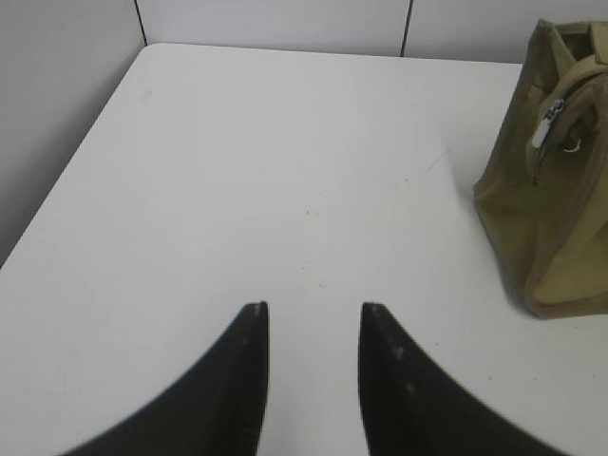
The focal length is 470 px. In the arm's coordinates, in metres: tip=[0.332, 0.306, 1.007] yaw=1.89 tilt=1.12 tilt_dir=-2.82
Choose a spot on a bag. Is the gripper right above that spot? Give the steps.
Bag: at (541, 190)
Spot straight below the gripper: below the picture
Gap right in the picture ≈ 0.184 m
Gap up in the picture ≈ 0.211 m
Picture right, in the arm's axes = (cos(yaw), sin(yaw)) = (cos(1.89), sin(1.89)) = (-0.314, 0.949)
Picture up, in the arm's axes = (-sin(yaw), cos(yaw)) = (-0.949, -0.314)
Move = gap right × picture right + gap up × picture up = 0.184 × (-0.314, 0.949) + 0.211 × (-0.949, -0.314) = (-0.258, 0.108) m
New position = tip + move = (0.332, 0.306) + (-0.258, 0.108) = (0.074, 0.414) m
Length of the move = √((-0.258)² + 0.108²) = 0.280 m
Lined up (within 0.02 m)? 0.280 ≥ 0.02, so no
